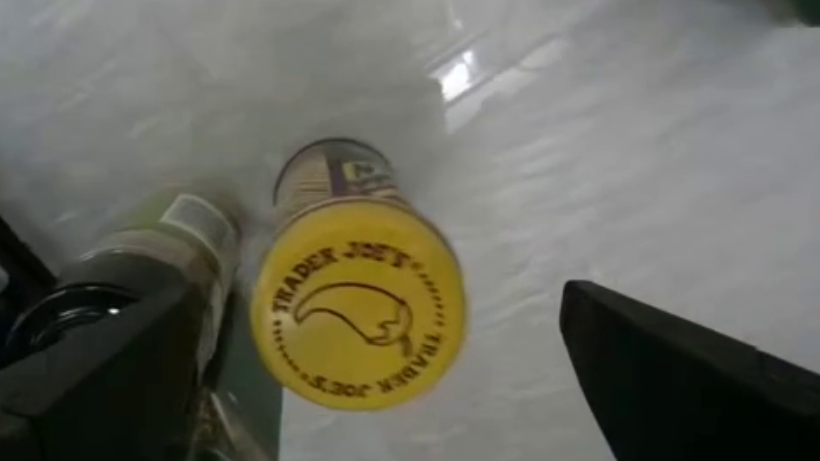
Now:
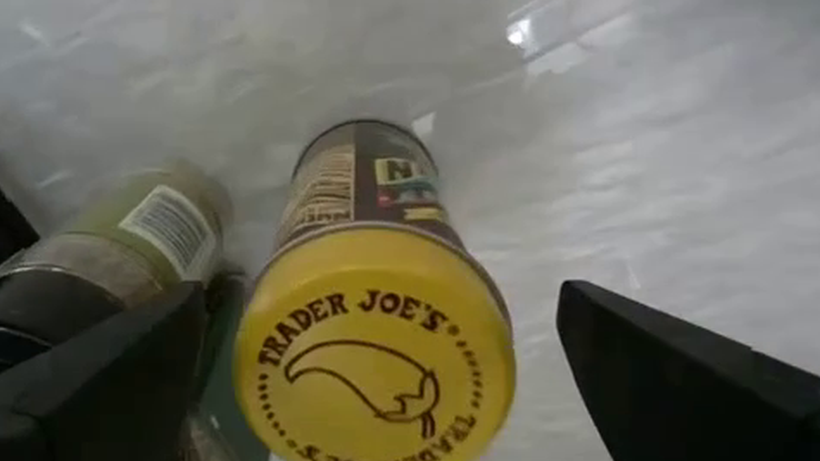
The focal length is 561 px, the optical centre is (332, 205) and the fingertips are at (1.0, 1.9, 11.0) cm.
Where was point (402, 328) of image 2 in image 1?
[377, 268]
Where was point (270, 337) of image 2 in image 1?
[280, 289]
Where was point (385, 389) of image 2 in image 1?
[371, 319]
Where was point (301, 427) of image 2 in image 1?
[310, 360]
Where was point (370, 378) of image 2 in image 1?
[358, 312]
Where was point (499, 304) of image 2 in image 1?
[449, 249]
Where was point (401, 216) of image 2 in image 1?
[367, 195]
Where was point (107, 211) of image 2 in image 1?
[143, 215]
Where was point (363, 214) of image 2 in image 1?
[339, 194]
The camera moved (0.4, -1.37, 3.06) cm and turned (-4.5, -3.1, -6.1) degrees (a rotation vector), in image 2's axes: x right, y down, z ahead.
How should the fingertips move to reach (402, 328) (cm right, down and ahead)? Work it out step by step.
In image 1: (377, 268)
Lens distortion: small
Corrected for the turn = (377, 268) rotated by (4.5, 3.1, 6.1) degrees = (403, 230)
Disparity in y = 230 − 328 = -98 px
Pixels from centre = 230 − 205 = 25 px
Depth = (focal length × move down − pixels from centre × move ahead) / disparity = (561 × (-1.37) − 25 × 3.06) / (-98) = (-768.57 − 76.5) / (-98) = -845.07 / (-98) = 8.6 cm
Right of the camera = (x − centre x) × depth / focal length = (402 − 332) × 8.6 / 561 = 1.1 cm
Down from the camera = (y − centre y) × depth / focal length = (328 − 205) × 8.6 / 561 = 1.9 cm
From the fingertips = (right, down, depth) − fingertips = (1.1, 1.9, 8.6) − (1.0, 1.9, 11.0) = (0.1, 0.0, -2.4) cm
Is that point where the fingertips would close? yes
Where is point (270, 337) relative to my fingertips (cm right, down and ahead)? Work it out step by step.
In image 1: (280, 289)
Lens distortion: small
Corrected for the turn = (280, 289) rotated by (4.5, 3.1, 6.1) degrees = (305, 240)
Disparity in y = 240 − 337 = -97 px
Pixels from centre = 240 − 205 = 35 px
Depth = (focal length × move down − pixels from centre × move ahead) / disparity = (561 × (-1.37) − 35 × 3.06) / (-97) = (-768.57 − 107.1) / (-97) = -875.67 / (-97) = 9.0 cm
Right of the camera = (x − centre x) × depth / focal length = (270 − 332) × 9.0 / 561 = -1.0 cm
Down from the camera = (y − centre y) × depth / focal length = (337 − 205) × 9.0 / 561 = 2.1 cm
From the fingertips = (right, down, depth) − fingertips = (-1.0, 2.1, 9.0) − (1.0, 1.9, 11.0) = (-2.0, 0.2, -2.0) cm
Is that point where the fingertips would close? maybe
